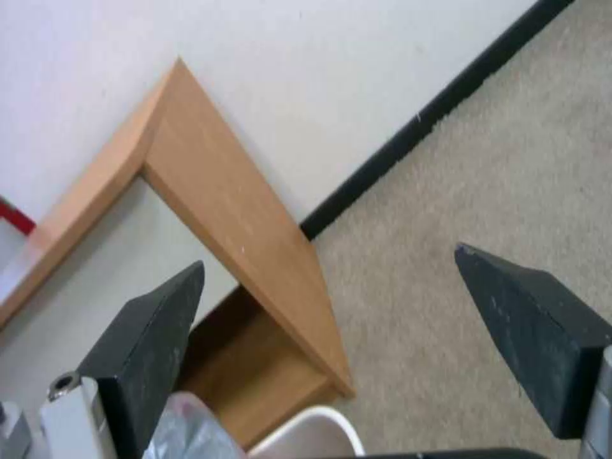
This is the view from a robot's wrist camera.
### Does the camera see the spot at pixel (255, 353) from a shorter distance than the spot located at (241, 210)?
no

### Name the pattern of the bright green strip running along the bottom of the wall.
The strip is black, not green, and looks plain.

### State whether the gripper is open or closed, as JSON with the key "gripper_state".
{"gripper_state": "open"}

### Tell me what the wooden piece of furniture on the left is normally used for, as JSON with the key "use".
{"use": "storing or holding things"}

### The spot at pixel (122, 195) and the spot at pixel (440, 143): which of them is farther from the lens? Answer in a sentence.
Of the pair the spot at pixel (122, 195) and the spot at pixel (440, 143), the one farther out is the spot at pixel (440, 143).

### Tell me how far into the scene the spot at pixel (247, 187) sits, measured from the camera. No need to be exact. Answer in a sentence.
In this image, the depth of the spot at pixel (247, 187) is roughly 56 centimeters.

